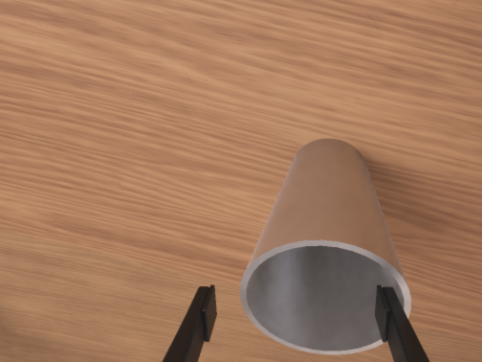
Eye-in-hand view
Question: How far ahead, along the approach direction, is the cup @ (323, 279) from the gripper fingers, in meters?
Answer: ~0.045 meters

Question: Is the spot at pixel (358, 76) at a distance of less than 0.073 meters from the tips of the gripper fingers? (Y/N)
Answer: N

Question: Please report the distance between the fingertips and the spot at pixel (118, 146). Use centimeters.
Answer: ~17.9 centimeters

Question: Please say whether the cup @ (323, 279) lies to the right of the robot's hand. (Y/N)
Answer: Y

